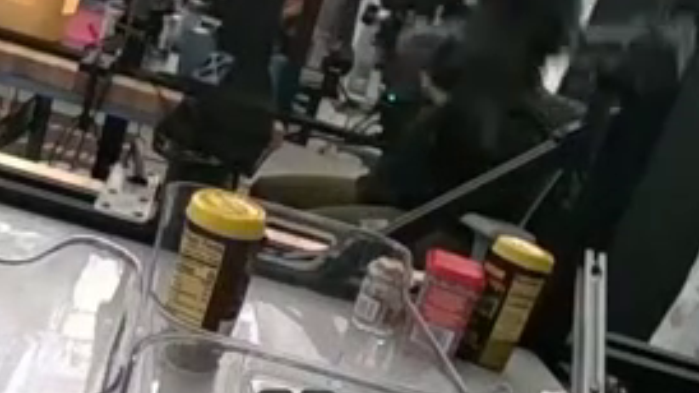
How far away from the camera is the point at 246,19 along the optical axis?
0.705 meters

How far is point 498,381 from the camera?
70.9cm

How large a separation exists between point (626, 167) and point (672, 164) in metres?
2.995

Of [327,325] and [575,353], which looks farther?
[575,353]

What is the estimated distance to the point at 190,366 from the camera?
52.9 centimetres

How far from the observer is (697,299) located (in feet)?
12.182

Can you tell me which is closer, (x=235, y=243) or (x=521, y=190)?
(x=235, y=243)

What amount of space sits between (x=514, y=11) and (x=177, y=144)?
32.3 centimetres

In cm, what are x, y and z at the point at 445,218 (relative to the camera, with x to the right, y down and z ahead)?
(9.1, 2.3, 84.4)

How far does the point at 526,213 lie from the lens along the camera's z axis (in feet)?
2.748

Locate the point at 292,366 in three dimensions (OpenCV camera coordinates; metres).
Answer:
(-0.042, 0.121, 0.580)

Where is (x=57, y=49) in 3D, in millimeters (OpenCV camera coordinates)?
(-709, -356, 1967)

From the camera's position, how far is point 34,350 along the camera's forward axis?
47.6 cm

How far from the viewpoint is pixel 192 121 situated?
0.718m

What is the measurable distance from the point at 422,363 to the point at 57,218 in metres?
0.351

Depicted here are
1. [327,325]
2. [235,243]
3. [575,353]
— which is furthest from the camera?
[575,353]

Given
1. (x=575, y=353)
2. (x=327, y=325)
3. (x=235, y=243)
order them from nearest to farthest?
(x=235, y=243) → (x=327, y=325) → (x=575, y=353)

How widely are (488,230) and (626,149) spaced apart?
0.140 meters

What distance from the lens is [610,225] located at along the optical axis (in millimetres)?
816

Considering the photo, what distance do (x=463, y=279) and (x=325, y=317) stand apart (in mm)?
121

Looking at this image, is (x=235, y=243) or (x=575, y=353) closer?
(x=235, y=243)

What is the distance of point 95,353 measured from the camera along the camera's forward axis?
0.504m

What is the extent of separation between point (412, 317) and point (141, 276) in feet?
0.764
